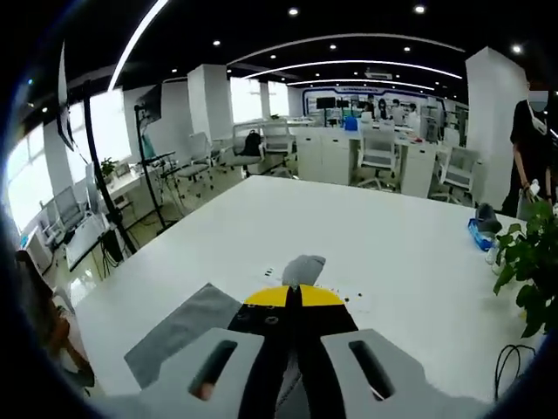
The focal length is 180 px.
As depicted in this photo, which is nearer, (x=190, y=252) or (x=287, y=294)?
(x=287, y=294)

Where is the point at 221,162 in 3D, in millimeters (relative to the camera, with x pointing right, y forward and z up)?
(-1256, 3217, 767)

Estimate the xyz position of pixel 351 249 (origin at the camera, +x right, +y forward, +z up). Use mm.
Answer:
(179, 491, -128)

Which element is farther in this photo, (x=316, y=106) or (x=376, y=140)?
(x=316, y=106)

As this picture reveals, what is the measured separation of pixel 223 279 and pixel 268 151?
2483 millimetres

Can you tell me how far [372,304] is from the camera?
1.074 feet

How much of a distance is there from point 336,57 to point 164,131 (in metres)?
4.82

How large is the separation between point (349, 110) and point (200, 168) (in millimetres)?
4692

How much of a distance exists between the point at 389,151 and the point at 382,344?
2.50 meters

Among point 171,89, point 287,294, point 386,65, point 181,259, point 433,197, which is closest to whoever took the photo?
point 287,294

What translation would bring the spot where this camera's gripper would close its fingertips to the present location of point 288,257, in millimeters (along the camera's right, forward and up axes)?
(-12, 357, -91)

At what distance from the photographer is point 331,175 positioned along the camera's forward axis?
2590mm

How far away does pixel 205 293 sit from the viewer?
0.38 meters

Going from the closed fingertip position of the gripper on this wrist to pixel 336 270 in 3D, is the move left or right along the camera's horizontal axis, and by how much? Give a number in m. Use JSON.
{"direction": "right", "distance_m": 0.108}

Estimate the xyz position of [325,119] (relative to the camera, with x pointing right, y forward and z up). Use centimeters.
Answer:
(113.7, 515.1, 259.6)

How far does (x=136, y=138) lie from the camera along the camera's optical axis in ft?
9.63

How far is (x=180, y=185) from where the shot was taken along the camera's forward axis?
3093 millimetres

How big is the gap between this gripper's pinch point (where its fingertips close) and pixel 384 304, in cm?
32.2

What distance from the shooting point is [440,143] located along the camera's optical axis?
1845mm

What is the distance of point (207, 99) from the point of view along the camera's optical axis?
3324 mm

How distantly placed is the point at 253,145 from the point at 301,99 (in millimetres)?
4566

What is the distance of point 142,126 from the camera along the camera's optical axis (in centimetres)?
123.8

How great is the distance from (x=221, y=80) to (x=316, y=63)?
8.617 ft

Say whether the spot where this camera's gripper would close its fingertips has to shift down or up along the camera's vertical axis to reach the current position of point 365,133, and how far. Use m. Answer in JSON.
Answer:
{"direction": "up", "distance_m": 0.992}

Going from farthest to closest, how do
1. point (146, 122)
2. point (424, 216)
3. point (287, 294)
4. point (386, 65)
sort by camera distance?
point (386, 65), point (146, 122), point (424, 216), point (287, 294)

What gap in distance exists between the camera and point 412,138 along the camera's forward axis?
2.08 m

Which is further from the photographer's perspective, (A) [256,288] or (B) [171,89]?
(B) [171,89]
